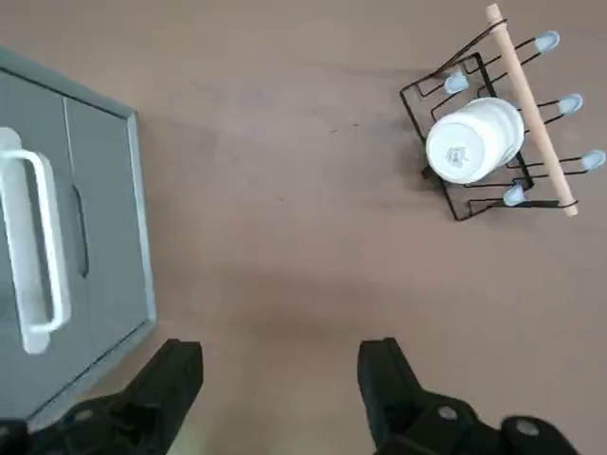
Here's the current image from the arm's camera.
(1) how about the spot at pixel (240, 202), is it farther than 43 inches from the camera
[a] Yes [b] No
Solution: b
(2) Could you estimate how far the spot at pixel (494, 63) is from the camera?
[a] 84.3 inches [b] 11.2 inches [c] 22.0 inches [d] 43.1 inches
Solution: c
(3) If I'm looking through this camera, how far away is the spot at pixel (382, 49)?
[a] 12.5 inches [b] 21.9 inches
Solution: b
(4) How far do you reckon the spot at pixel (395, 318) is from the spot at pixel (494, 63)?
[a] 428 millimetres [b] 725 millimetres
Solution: a
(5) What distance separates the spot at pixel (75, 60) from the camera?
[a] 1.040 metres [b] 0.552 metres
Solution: b
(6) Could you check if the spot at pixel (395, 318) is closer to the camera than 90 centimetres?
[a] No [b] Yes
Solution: b
